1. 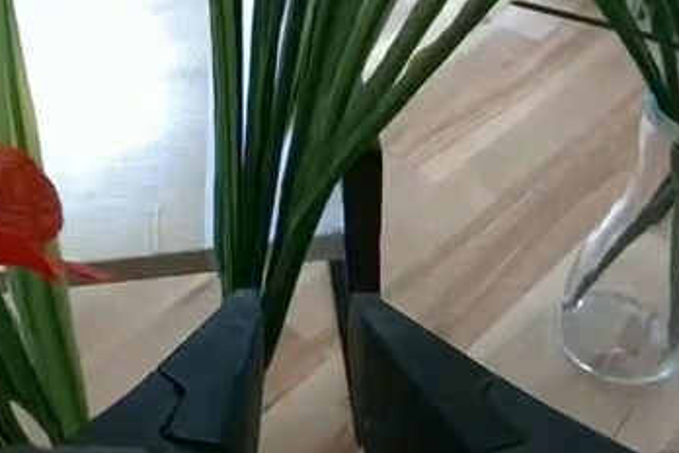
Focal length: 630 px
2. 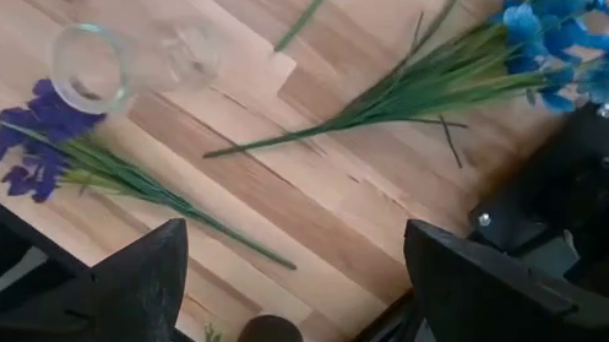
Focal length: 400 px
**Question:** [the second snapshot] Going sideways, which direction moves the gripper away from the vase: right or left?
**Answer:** right

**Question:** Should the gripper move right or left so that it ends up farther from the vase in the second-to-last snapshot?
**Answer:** left

